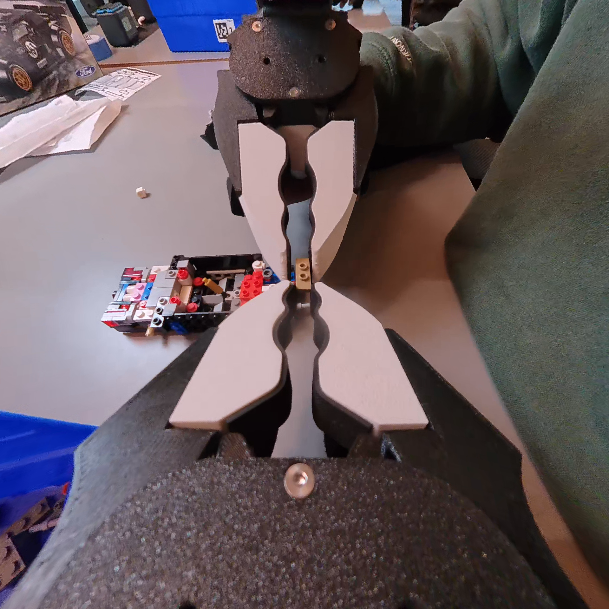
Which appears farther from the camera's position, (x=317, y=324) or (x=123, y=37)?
(x=123, y=37)

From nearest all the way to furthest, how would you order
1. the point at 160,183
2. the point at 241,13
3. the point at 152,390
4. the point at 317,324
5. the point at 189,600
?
the point at 189,600
the point at 152,390
the point at 317,324
the point at 160,183
the point at 241,13

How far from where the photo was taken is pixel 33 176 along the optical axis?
12.48 inches

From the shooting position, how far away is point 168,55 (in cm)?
52.7

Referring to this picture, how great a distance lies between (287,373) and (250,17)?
19.2 cm

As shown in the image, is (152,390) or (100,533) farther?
(152,390)

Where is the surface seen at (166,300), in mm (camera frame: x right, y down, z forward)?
(-98, -3, 181)

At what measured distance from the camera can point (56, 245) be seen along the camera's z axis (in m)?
0.25

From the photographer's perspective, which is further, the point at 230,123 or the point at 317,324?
the point at 230,123

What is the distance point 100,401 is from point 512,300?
0.28 meters

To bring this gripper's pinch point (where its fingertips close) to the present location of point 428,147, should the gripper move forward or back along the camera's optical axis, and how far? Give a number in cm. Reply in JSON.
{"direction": "forward", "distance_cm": 16.3}

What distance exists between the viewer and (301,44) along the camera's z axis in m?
0.14

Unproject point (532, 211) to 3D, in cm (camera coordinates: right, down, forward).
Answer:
(13.9, -5.7, 15.6)

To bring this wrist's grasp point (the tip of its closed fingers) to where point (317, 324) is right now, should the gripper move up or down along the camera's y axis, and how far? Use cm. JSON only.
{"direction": "down", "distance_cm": 1.7}

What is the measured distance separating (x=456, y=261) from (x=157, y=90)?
0.56m

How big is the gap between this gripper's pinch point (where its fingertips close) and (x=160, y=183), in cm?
26.2

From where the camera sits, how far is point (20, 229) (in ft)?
0.87

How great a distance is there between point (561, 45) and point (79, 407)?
369 mm

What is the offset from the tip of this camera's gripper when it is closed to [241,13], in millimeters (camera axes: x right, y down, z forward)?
(-113, -521, 322)

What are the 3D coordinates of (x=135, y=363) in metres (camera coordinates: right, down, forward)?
(-0.122, 0.043, 0.184)

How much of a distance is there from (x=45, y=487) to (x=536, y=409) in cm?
27.7

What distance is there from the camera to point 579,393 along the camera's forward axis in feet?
0.40

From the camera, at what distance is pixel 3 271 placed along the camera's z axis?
23.5cm

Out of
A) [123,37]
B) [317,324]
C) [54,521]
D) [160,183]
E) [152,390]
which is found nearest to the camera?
[152,390]

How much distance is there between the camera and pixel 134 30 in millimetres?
580

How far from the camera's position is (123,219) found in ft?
0.88

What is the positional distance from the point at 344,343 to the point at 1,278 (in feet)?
1.07
